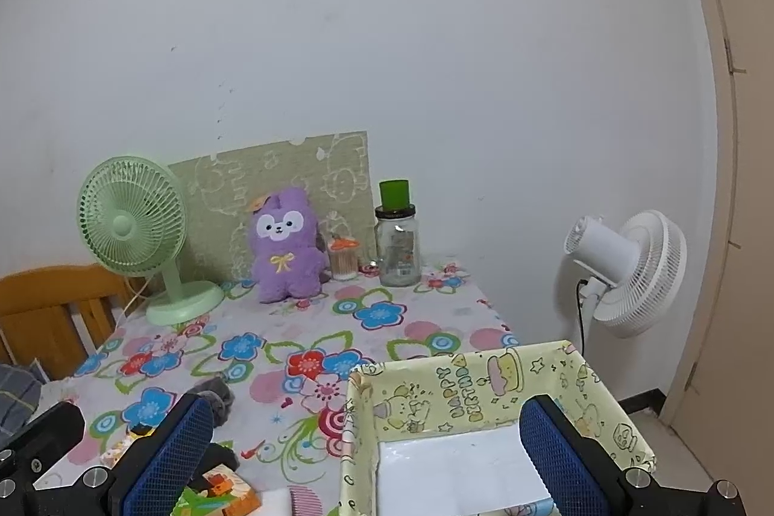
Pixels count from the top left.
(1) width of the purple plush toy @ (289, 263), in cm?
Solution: 12.0 cm
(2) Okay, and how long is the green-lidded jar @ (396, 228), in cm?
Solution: 19.1 cm
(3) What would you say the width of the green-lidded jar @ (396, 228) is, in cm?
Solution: 7.5 cm
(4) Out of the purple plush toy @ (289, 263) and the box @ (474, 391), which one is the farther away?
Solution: the purple plush toy
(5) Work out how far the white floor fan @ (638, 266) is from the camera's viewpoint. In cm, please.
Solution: 60.8 cm
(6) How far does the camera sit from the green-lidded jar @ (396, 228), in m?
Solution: 0.637 m
